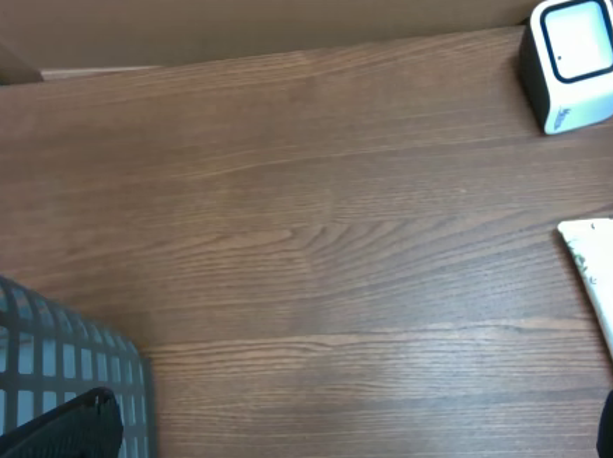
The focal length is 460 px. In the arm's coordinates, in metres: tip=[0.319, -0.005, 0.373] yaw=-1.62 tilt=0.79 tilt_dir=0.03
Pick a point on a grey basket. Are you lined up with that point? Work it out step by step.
Grey basket: pixel (6, 355)
Spot straight below the gripper: (380, 411)
Error right in the image ≈ -0.220 m
Error up in the image ≈ 0.028 m
Image right, in the arm's axes = (cos(yaw), sin(yaw)) = (cos(-1.62), sin(-1.62)) = (-0.049, -0.999)
Image up, in the arm's axes = (-sin(yaw), cos(yaw)) = (0.999, -0.049)
Move = error right × image right + error up × image up = -0.220 × (-0.049, -0.999) + 0.028 × (0.999, -0.049) = (0.039, 0.218) m
Target = tip + move = (0.319, -0.005) + (0.039, 0.218) = (0.358, 0.213) m
Length of the move = √(0.039² + 0.218²) = 0.221 m
Lined up (within 0.02 m)? 0.221 ≥ 0.02, so no
